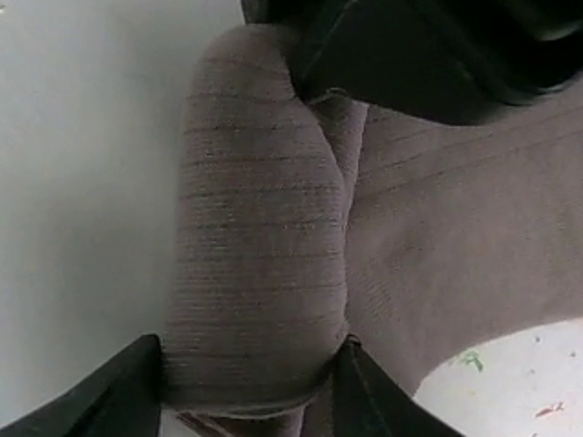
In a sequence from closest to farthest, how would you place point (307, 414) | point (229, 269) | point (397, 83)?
point (397, 83), point (229, 269), point (307, 414)

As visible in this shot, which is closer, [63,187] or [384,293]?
[63,187]

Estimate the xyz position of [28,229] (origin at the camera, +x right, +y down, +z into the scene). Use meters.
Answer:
(-0.053, 0.002, 0.144)

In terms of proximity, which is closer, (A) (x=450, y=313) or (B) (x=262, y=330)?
(B) (x=262, y=330)

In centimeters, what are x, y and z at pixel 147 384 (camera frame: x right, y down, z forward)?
(-2.6, 3.0, 12.5)

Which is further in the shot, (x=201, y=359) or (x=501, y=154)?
(x=501, y=154)

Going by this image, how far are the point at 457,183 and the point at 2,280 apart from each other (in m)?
0.107

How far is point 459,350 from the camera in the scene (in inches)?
7.23

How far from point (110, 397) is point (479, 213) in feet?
0.359

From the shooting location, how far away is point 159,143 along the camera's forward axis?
0.152 meters

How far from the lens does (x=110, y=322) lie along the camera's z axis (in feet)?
0.497

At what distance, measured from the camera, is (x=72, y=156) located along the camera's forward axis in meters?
0.146

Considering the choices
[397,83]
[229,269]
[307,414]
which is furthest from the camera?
[307,414]

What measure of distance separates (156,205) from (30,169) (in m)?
0.026

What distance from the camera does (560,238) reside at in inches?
7.52

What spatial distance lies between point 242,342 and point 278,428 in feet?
0.117

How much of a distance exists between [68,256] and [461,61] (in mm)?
101

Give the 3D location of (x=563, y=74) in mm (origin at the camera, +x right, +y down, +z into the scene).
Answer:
(25, -13, 67)

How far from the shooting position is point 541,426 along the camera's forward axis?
0.196m

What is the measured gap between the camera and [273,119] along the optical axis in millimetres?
127

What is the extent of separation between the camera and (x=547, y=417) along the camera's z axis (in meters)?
0.196

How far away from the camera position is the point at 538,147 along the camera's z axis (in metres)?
0.186
